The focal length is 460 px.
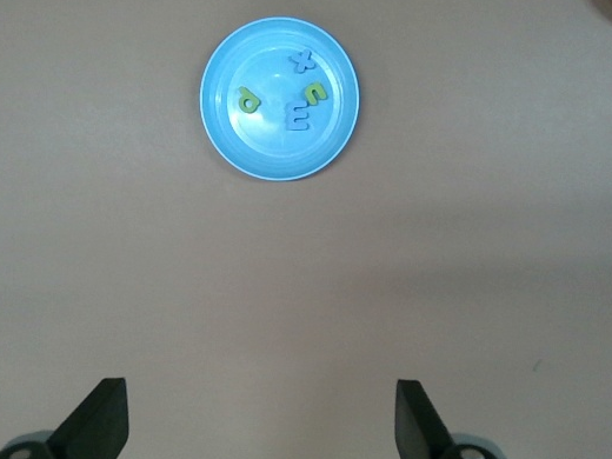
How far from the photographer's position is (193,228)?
0.615 m

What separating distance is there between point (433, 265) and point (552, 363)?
8.80 inches

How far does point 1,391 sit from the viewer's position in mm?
646

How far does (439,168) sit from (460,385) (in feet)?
1.010

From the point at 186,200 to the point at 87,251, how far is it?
0.157 metres

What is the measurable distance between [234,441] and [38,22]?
0.634m

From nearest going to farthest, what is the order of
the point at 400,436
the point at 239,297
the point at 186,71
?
the point at 400,436 < the point at 186,71 < the point at 239,297

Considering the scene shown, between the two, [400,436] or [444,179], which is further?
[444,179]

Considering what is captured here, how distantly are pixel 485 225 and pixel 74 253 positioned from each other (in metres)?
0.562

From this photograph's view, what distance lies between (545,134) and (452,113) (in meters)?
0.125

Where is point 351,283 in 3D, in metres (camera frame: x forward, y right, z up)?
(0.628, 0.062, -0.073)

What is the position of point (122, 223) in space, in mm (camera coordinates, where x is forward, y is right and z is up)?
(613, -250, 9)

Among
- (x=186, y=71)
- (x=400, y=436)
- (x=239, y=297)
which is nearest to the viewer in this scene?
(x=400, y=436)

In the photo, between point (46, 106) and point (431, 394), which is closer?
point (46, 106)

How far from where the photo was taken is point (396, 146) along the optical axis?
0.603 meters

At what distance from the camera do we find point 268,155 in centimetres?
59.4

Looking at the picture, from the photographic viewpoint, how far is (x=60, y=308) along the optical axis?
0.629 m

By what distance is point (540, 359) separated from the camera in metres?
0.647

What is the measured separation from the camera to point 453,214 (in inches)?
24.28

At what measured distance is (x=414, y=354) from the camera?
0.644m

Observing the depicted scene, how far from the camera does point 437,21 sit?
58.2 centimetres

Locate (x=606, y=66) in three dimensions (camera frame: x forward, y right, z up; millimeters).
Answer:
(592, 383, 208)

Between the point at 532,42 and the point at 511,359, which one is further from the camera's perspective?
the point at 511,359
